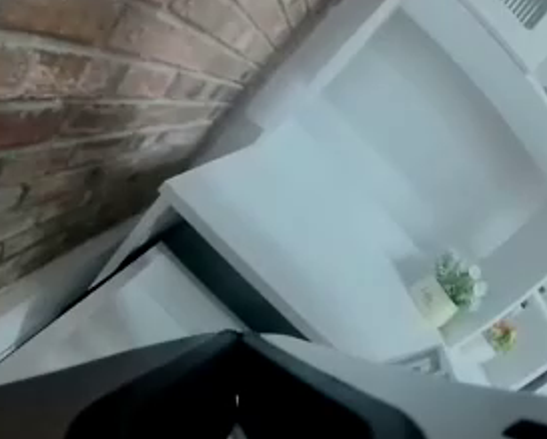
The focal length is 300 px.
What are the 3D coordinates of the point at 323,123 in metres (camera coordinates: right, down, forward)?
(0.149, -0.276, 0.849)

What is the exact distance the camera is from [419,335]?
0.616 m

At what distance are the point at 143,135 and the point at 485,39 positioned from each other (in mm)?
696

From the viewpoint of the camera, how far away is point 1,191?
251 mm

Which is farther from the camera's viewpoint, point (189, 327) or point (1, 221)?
point (189, 327)

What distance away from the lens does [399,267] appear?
0.906 meters

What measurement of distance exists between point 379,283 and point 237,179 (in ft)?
1.279

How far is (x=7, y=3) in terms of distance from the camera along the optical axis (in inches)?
4.59

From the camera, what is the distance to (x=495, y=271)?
0.767 metres

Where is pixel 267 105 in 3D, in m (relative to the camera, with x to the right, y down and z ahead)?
(-0.013, -0.335, 0.848)

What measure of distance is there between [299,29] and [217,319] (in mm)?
689

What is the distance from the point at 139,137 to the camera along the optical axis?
17.97 inches

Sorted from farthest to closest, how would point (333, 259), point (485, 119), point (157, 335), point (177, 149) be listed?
point (485, 119)
point (177, 149)
point (333, 259)
point (157, 335)

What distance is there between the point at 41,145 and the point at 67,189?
5.54 inches

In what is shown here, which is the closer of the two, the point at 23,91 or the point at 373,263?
the point at 23,91

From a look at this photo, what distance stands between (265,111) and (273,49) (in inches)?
8.66

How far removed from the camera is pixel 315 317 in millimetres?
345

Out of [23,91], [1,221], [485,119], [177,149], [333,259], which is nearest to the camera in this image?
[23,91]

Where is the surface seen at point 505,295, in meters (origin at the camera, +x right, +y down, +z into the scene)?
(0.586, 0.199, 0.677)

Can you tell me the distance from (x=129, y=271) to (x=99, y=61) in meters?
0.244

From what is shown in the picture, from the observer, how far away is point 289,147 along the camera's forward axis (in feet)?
2.796

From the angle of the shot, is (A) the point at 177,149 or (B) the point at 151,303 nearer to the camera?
(B) the point at 151,303

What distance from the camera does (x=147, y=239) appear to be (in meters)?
0.408
